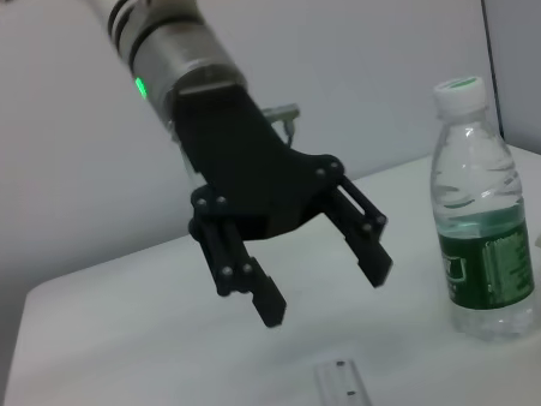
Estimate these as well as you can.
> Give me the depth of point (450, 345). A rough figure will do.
Approximately 20 inches.
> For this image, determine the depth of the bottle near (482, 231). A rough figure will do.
Approximately 18 inches.
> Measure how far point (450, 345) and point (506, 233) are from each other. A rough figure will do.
Approximately 4 inches.
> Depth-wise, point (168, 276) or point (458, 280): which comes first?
Point (458, 280).
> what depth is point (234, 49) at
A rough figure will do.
Approximately 34 inches.
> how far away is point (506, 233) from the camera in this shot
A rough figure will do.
Approximately 18 inches.
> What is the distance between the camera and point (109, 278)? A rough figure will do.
Approximately 32 inches.
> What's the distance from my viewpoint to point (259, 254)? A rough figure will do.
Approximately 31 inches.
